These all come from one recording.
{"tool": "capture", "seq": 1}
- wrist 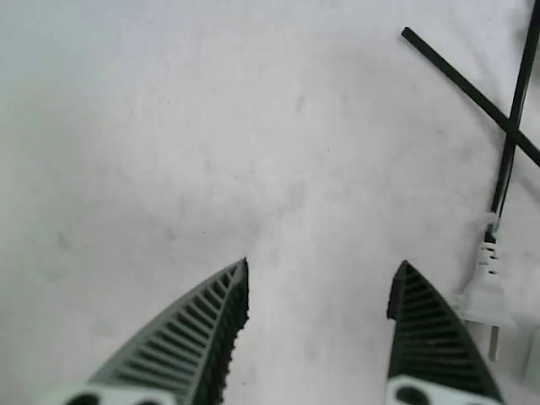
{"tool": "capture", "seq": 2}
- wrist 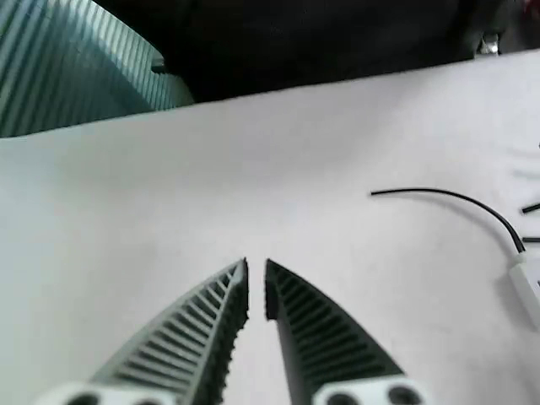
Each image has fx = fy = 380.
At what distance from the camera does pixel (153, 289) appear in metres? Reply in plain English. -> Pixel (153, 289) sits about 0.327 metres away.
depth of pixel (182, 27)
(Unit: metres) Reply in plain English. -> Somewhere near 0.387 metres.
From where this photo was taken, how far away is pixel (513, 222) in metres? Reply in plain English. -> Roughly 0.287 metres from the viewpoint.
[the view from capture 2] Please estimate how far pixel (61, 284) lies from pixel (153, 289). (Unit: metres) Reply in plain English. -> Looks like 0.089 metres.
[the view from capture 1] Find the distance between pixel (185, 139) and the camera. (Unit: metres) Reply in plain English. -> It's roughly 0.209 metres from the lens.
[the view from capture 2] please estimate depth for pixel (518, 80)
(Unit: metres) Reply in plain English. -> About 0.329 metres from the camera.
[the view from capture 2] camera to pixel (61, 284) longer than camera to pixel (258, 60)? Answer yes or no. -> no
